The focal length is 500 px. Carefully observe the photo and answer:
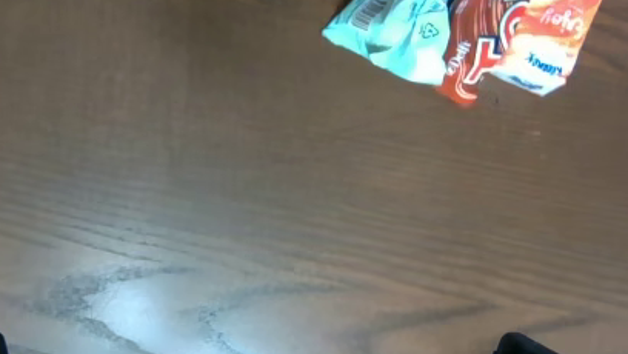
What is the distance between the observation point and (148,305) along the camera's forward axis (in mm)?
322

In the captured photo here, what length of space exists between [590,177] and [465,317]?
0.449 ft

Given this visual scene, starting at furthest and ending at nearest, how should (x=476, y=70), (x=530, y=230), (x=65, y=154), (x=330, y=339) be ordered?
(x=530, y=230), (x=330, y=339), (x=476, y=70), (x=65, y=154)

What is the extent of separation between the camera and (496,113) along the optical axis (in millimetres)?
369

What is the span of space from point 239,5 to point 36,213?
0.617ft

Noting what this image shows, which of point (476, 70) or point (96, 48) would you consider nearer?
point (96, 48)

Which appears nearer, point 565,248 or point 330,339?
point 330,339

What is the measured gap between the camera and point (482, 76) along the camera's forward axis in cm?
36.5

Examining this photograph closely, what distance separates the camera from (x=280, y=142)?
33.5cm

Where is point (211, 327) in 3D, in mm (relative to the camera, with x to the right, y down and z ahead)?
(-70, 102, 333)

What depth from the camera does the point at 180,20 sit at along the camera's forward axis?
0.314 m

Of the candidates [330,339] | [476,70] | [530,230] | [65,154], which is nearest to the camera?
[65,154]

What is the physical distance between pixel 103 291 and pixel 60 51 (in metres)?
0.158

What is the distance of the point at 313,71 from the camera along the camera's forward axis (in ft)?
1.104

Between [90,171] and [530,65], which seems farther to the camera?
[530,65]

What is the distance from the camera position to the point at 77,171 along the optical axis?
30.5 cm

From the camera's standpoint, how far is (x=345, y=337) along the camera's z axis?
0.356m

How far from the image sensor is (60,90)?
0.299 meters

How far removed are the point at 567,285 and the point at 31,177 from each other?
0.385 m

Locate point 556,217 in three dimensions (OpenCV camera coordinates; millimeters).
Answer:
(174, 30, 386)

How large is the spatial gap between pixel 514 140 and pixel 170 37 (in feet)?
0.817

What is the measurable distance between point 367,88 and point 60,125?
20.3 cm

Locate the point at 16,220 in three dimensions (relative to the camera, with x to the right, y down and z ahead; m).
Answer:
(-0.191, 0.028, 0.298)
